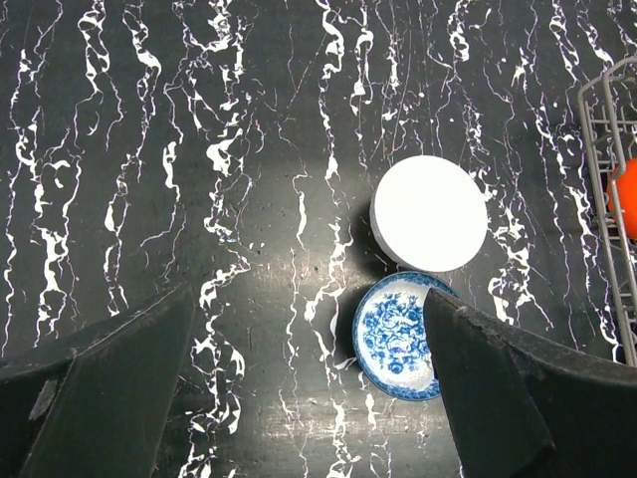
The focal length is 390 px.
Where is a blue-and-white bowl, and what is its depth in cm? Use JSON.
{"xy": [390, 338], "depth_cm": 40.5}
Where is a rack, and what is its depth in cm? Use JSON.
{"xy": [620, 89], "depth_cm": 53.2}
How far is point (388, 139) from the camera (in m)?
0.46
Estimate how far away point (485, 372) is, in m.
0.10
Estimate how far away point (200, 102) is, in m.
0.43
